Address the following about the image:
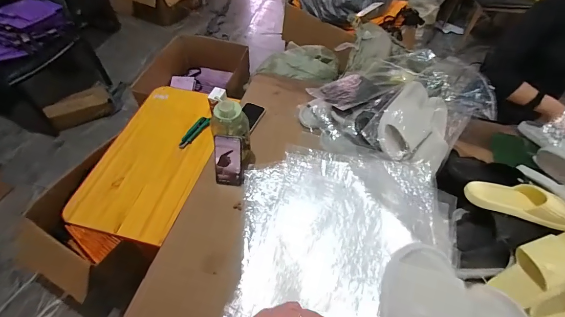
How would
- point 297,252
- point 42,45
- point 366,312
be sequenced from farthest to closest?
point 42,45 → point 297,252 → point 366,312

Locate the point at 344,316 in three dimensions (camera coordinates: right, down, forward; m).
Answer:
(0.096, 0.246, 0.476)

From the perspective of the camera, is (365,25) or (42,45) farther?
(42,45)

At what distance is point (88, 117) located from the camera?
185.4 cm

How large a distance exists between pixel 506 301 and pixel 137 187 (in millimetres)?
903

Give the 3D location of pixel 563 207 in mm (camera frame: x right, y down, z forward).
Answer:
(654, 114, 711)

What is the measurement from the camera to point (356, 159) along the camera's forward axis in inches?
25.47

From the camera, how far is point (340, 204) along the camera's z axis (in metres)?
0.582

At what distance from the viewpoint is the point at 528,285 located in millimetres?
714

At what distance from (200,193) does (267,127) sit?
1.081 feet

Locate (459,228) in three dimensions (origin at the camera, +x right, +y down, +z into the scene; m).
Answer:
(0.464, 0.185, 0.804)

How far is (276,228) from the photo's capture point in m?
0.544

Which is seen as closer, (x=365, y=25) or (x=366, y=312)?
(x=366, y=312)

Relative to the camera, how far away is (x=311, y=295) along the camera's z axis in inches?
19.25

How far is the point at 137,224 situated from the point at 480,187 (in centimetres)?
91.7

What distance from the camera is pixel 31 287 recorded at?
1.311 metres

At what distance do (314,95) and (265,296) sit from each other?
783 millimetres

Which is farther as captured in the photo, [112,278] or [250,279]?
[112,278]

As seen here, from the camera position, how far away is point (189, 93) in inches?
46.53

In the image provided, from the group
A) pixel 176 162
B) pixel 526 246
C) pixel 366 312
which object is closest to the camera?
pixel 366 312

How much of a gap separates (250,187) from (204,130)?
0.505 metres

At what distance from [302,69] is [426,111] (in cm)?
72.1

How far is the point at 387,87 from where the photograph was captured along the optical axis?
0.982m
